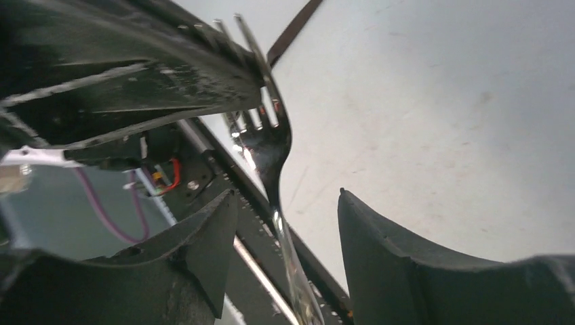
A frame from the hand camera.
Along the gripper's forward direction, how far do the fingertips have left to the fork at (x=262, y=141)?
0.010 m
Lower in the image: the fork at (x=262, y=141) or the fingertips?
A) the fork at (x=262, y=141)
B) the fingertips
B
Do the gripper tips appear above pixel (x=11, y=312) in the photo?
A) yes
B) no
A
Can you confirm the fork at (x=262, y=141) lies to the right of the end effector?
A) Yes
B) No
B
